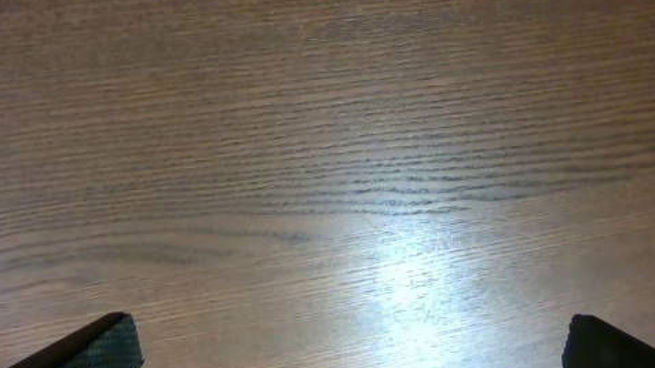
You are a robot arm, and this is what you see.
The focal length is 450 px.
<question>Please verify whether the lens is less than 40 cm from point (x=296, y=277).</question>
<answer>Yes.</answer>
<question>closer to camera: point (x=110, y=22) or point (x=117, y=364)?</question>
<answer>point (x=117, y=364)</answer>
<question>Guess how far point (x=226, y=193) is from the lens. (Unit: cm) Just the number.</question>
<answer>19.0</answer>
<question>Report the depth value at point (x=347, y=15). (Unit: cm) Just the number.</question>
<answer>16.8</answer>
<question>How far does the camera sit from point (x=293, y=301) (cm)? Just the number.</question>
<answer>21.8</answer>
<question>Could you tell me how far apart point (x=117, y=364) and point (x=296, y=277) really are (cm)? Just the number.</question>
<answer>12.6</answer>
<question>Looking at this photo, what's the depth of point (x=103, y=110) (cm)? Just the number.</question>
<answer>16.8</answer>
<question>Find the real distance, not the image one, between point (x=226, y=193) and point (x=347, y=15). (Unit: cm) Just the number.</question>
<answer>8.7</answer>
